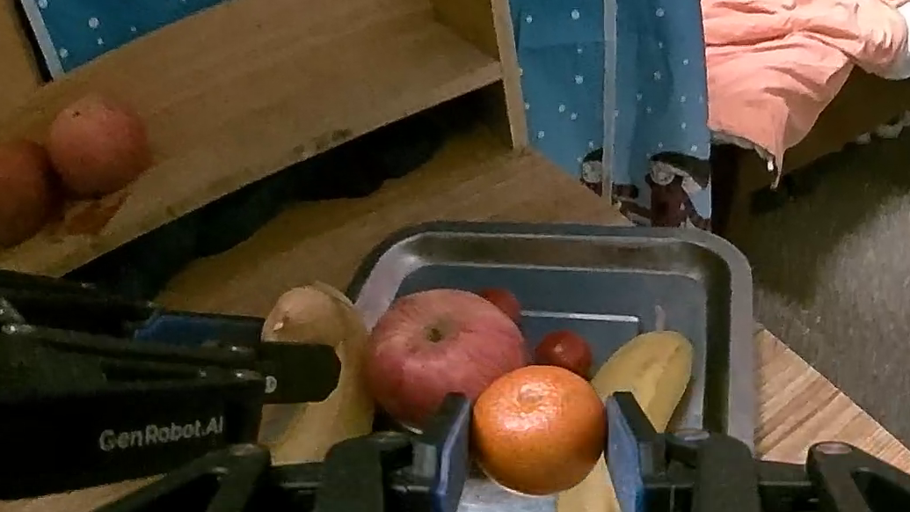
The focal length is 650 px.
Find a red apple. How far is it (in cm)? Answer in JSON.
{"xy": [440, 341], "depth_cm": 24.9}
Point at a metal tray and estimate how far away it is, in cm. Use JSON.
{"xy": [600, 281], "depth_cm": 33.5}
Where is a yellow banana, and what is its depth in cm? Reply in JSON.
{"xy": [650, 365], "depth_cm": 25.4}
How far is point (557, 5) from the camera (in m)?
0.489
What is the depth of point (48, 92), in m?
0.340
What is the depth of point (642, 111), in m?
0.574
